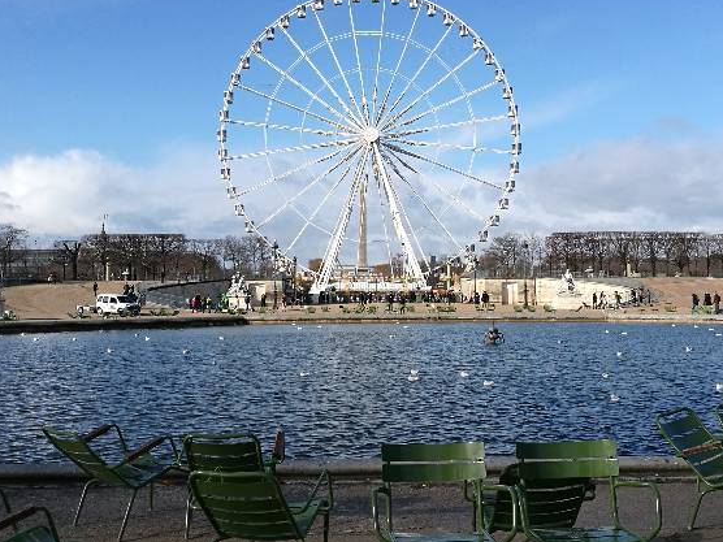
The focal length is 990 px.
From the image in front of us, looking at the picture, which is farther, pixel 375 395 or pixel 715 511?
pixel 375 395

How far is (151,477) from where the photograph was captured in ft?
23.8

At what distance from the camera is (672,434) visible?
7054mm

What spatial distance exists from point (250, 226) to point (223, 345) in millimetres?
14403

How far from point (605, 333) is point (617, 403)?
893 inches

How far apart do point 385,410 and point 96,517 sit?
959 centimetres

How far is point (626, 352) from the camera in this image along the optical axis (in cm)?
2890

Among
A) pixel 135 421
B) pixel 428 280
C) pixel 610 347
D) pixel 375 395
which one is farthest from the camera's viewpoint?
pixel 428 280

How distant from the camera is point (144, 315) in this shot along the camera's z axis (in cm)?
5444

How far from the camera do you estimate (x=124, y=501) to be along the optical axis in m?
8.22

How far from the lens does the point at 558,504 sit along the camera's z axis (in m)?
5.50

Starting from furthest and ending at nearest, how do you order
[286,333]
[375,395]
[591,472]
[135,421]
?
[286,333] > [375,395] > [135,421] > [591,472]

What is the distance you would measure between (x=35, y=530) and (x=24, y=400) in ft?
44.4

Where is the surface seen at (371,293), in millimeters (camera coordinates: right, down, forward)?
(632, 1396, 62793)

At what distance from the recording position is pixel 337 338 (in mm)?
37915

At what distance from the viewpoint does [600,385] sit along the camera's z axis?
20.3m

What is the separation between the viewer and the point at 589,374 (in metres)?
22.6

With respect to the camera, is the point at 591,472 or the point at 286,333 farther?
the point at 286,333

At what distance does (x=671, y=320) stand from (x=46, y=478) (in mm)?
42231

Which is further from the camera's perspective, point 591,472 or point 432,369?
point 432,369

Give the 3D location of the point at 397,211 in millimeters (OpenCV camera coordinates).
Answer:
(1696, -2827, 46629)

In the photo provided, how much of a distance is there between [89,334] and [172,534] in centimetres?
3465

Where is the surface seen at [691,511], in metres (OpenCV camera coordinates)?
(2.51, 1.83, 7.51)
